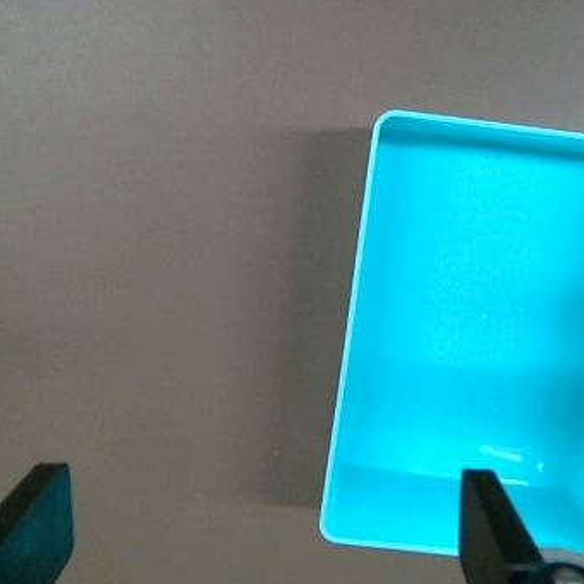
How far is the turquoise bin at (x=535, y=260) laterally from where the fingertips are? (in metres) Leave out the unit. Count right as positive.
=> 0.200
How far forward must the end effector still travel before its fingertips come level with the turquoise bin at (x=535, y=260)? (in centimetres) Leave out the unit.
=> 39.7
